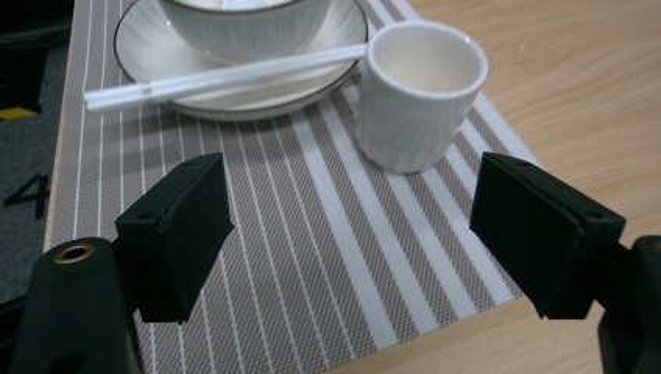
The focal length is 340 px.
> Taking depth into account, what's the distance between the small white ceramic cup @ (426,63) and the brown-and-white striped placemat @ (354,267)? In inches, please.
Approx. 5.2 in.
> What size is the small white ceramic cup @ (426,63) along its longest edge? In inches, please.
Approx. 3.5 in.
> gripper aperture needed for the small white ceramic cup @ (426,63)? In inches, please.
Approx. 2.3 in.
